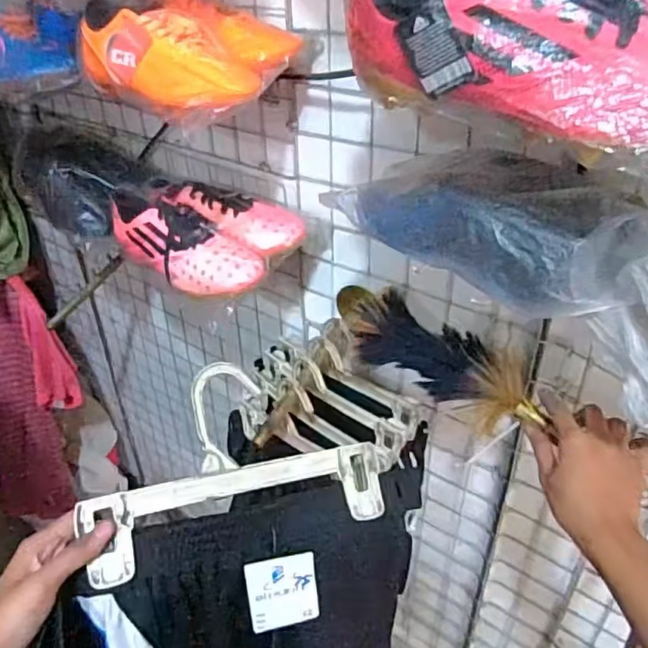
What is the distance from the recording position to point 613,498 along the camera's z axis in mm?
513

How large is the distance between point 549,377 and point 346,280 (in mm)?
280

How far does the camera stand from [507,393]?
629 millimetres

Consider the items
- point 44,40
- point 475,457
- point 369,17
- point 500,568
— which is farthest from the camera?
point 500,568

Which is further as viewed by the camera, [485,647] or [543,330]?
[485,647]

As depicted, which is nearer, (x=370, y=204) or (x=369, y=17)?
(x=369, y=17)

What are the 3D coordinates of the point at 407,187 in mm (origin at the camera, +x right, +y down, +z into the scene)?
(69, -118, 513)

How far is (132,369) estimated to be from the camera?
138.3 cm

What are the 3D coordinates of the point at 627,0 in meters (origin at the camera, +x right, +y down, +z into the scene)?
(0.166, -0.180, 0.339)

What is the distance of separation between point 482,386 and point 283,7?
46.5 centimetres

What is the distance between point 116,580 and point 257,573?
11.5 cm

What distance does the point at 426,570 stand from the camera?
3.510 feet

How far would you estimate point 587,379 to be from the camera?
0.665 meters

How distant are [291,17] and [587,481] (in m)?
0.551

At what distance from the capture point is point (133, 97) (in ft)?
2.003

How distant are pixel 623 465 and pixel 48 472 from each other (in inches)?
48.28

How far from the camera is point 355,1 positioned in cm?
39.8

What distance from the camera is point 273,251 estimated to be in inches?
27.59

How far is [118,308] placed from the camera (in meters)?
1.267

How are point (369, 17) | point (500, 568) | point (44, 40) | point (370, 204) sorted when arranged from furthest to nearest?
point (500, 568) > point (44, 40) > point (370, 204) > point (369, 17)

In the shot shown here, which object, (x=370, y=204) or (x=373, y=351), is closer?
(x=370, y=204)

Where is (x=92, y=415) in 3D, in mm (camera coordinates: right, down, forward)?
(-626, 243, 1540)

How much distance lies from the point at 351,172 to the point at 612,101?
403 mm
